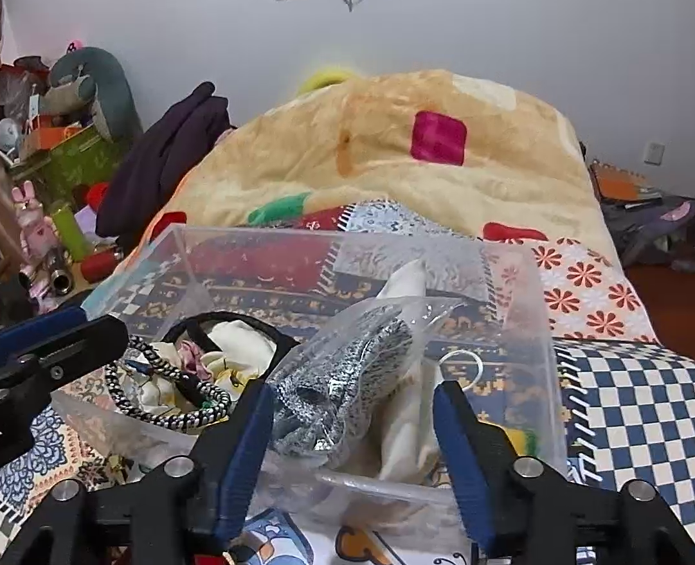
1. What's the depth to pixel column 366, row 328? I need it in mm.
158
2. Work out whether pixel column 662, row 96 or pixel column 639, row 423 is the more distant one.
pixel column 662, row 96
3. Next: pixel column 362, row 76 or pixel column 139, row 334, which is closer to the camera?
pixel column 139, row 334
